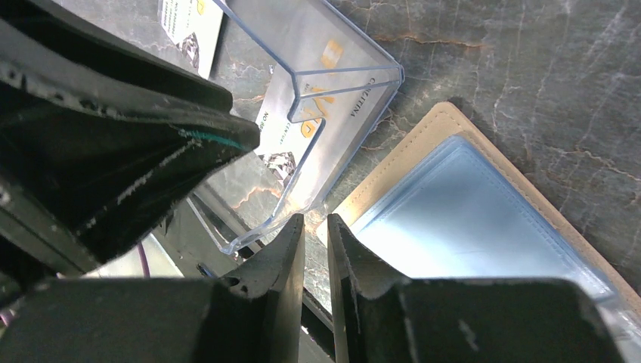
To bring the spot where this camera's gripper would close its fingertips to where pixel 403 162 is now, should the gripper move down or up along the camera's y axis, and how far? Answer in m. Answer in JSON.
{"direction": "up", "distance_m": 0.026}

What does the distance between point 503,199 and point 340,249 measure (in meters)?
0.061

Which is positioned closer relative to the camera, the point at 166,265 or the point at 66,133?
the point at 66,133

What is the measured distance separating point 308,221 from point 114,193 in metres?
0.113

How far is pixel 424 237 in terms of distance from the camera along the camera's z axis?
0.450ft

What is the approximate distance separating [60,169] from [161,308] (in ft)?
0.278

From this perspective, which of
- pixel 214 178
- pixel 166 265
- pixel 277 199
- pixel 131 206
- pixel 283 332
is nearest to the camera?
pixel 283 332

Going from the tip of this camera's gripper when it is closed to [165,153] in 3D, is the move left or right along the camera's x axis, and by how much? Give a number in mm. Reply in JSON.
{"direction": "left", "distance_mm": 52}

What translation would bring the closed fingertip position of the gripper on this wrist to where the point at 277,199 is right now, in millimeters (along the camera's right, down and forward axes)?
(-26, -6, 65)

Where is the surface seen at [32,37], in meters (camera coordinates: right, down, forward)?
(-0.082, -0.042, 0.093)

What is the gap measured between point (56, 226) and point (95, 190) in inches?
0.76

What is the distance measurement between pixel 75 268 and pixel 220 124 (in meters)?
0.066

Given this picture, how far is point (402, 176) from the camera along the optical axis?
0.464 feet

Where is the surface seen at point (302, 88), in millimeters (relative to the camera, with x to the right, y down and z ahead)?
(-8, -48, 166)

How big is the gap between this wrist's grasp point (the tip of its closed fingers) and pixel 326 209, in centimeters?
3.6

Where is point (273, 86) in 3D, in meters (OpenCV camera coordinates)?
(-0.026, -0.054, 0.183)

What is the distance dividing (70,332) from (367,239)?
0.137m

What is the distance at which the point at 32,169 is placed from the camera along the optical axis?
0.086m

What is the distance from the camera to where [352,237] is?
0.113 metres

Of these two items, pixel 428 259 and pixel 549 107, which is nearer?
pixel 549 107

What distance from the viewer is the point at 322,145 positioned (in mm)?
171

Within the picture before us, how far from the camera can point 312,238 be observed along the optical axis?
20.1 cm

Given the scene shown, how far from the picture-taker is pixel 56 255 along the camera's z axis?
93 mm

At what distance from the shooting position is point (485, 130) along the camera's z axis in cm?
11.7

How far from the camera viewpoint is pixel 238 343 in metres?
0.045

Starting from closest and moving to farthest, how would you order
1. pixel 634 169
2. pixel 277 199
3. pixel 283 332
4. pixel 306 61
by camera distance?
pixel 283 332 → pixel 634 169 → pixel 306 61 → pixel 277 199

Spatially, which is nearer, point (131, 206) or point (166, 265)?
point (131, 206)
